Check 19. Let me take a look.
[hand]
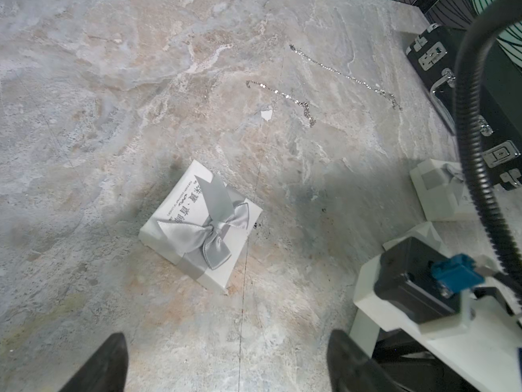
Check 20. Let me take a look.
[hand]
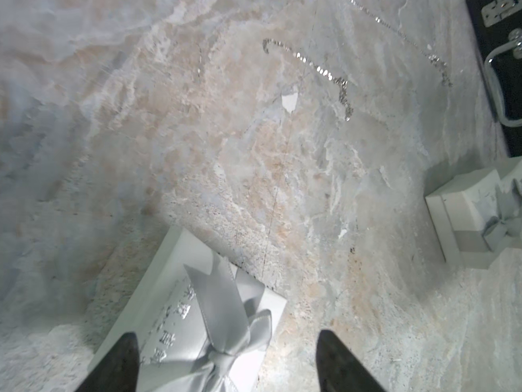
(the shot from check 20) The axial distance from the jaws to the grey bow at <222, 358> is 17mm.
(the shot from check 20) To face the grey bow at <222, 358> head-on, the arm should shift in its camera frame down.
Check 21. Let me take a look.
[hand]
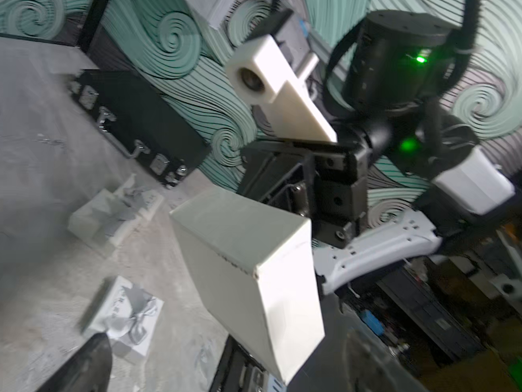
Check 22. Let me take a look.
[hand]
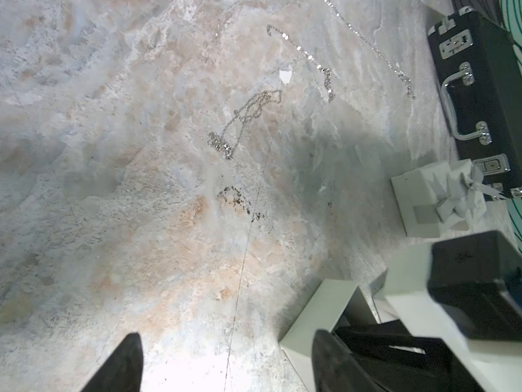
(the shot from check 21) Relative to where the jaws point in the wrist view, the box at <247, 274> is 13mm up.
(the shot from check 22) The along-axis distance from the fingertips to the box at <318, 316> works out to 87mm.
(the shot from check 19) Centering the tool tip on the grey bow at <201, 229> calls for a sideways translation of 19mm to the left.
